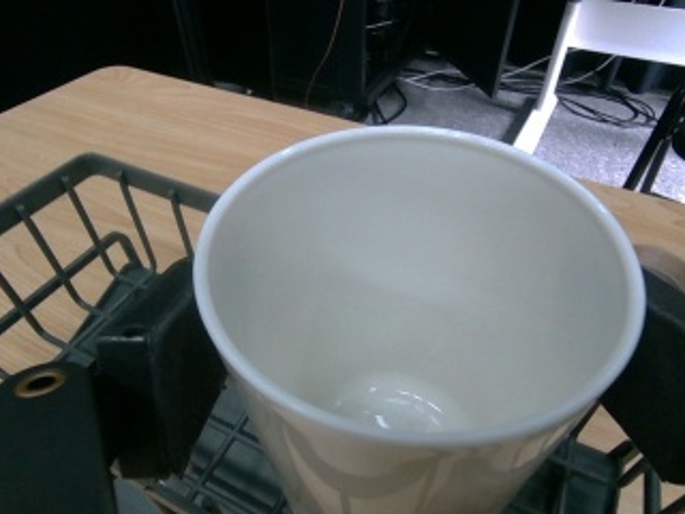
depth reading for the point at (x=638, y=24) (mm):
1304
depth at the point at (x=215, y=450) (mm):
181
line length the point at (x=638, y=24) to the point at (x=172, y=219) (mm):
1519
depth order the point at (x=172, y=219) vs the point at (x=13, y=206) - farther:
point at (x=172, y=219)
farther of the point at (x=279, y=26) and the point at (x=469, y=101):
point at (x=469, y=101)
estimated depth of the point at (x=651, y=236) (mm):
307
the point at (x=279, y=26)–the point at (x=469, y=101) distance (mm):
746
